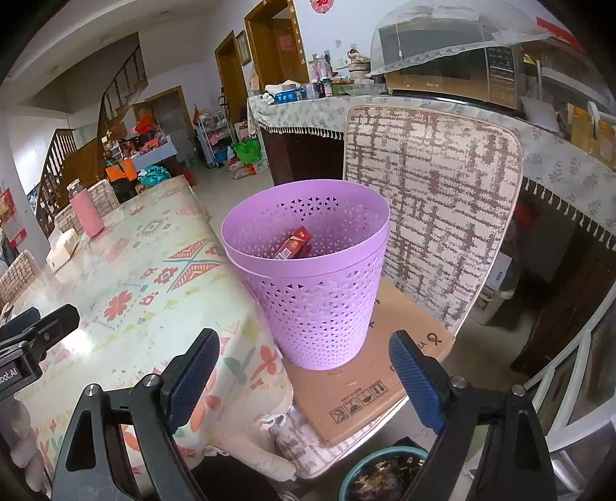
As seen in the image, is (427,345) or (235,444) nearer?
(235,444)

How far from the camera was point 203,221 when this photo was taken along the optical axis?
1.219 ft

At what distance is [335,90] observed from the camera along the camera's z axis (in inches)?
36.24

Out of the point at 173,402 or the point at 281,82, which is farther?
the point at 281,82

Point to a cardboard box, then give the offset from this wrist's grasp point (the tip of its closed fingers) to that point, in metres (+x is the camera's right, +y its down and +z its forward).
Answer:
[362,377], offset (0.097, 0.150, 0.228)

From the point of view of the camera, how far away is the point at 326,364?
36.2 cm

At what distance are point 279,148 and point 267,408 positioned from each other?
5.203 feet

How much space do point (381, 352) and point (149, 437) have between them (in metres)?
0.41

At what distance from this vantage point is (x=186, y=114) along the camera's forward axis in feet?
11.99

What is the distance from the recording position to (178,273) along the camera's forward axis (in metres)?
0.27

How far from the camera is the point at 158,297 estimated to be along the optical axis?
0.784 ft

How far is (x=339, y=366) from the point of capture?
14.95 inches

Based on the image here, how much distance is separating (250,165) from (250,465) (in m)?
3.25

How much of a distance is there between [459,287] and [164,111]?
5375 mm

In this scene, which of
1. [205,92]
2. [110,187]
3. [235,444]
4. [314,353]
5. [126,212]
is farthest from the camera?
[205,92]

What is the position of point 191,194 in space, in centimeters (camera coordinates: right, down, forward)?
(-26.9, -17.3, 50.5)

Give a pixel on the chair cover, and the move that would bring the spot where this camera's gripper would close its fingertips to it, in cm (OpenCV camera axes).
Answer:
(431,193), offset (24.1, -17.5, 25.8)

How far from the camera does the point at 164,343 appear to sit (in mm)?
189

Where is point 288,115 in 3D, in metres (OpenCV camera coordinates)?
(-0.088, -0.875, 1.172)

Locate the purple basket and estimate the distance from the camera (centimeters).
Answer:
(308, 285), 22.5 centimeters

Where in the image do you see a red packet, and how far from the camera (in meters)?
(294, 243), 0.359 meters
